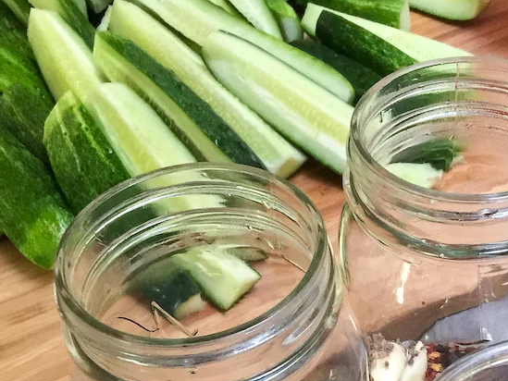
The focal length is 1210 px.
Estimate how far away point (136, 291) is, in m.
0.39
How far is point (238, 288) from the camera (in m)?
0.41
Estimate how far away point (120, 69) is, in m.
0.49
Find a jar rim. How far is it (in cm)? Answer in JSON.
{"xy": [149, 194], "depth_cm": 35.2}
